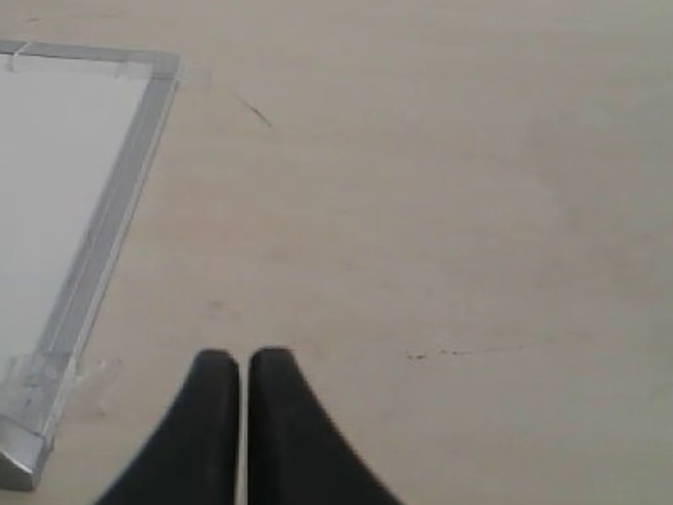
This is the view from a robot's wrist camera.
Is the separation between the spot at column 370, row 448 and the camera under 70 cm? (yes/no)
yes

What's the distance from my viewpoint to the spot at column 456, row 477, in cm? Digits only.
30.9

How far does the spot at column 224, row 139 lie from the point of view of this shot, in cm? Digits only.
45.7

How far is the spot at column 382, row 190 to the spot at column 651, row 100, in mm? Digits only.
193

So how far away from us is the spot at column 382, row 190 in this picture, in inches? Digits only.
17.0

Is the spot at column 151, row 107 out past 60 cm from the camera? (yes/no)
no

